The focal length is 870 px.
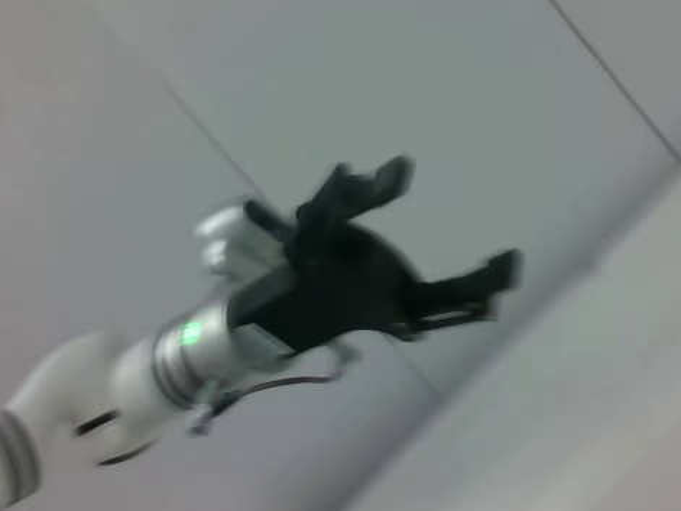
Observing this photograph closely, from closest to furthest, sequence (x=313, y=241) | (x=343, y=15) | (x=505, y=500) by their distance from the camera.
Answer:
1. (x=313, y=241)
2. (x=505, y=500)
3. (x=343, y=15)

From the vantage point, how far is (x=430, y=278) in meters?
0.980

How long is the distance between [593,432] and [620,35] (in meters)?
0.559

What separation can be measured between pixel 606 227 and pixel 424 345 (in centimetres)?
23.3

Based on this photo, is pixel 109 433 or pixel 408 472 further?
pixel 408 472

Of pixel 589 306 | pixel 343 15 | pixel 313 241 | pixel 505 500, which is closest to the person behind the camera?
pixel 313 241

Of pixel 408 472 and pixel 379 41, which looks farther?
pixel 379 41

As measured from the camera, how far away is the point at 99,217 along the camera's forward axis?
89.7 cm

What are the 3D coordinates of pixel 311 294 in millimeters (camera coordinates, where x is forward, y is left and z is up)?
(501, 17, -22)

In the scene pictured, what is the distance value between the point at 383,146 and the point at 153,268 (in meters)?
0.281

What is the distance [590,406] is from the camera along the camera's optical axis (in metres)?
0.667

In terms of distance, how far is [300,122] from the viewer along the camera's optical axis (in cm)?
94.2

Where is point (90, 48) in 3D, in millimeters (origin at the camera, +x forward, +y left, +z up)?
(890, 255, 211)

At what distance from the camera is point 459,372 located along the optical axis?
90.8 centimetres

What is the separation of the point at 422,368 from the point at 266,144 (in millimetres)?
304

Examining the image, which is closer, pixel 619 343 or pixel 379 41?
pixel 619 343

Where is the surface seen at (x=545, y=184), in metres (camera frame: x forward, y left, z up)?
(1.006, -0.235, 0.081)

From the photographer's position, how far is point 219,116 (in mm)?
922

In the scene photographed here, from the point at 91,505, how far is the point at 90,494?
1.1cm

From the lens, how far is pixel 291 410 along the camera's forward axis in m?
0.950

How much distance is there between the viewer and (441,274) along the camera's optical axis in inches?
38.71

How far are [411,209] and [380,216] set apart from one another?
36mm

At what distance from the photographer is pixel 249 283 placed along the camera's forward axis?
0.523 meters
